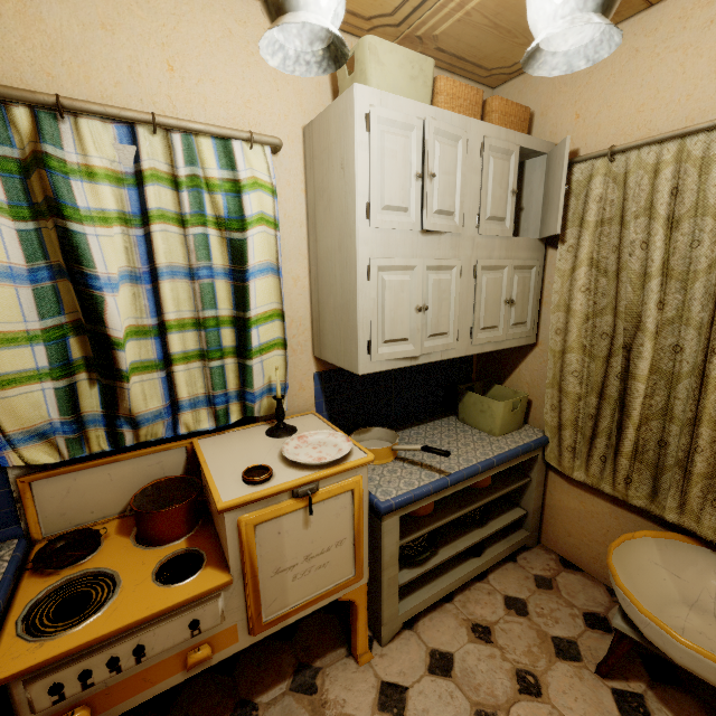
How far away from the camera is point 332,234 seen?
160 centimetres

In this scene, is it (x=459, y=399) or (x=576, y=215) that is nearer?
(x=576, y=215)

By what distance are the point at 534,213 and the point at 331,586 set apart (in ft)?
7.20

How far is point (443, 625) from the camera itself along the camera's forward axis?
1861 millimetres

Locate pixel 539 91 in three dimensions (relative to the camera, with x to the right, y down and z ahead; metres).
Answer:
(1.04, -1.52, 2.04)

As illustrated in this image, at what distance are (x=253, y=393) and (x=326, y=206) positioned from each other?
36.6 inches

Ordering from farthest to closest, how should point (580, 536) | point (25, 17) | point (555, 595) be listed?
point (580, 536) > point (555, 595) > point (25, 17)

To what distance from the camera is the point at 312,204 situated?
173cm

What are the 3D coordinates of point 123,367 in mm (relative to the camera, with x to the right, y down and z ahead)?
(-910, 37, 1391)

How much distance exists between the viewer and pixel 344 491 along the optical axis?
1.42 metres

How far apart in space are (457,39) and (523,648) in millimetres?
3030

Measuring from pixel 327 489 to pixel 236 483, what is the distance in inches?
13.2

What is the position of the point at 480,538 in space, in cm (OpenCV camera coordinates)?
(71, 105, 209)

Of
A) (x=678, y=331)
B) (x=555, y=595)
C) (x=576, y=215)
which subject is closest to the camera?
(x=678, y=331)

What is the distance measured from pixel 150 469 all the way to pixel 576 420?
2.21 metres

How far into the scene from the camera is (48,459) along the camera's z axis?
1.37 metres

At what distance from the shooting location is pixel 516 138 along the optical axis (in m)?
1.80

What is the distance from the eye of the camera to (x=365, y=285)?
4.92ft

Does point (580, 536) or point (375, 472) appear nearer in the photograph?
point (375, 472)

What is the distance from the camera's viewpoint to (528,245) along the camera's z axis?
201cm

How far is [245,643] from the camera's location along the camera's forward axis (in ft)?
4.38

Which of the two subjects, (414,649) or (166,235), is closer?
(166,235)

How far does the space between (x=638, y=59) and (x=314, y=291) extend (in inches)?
72.7
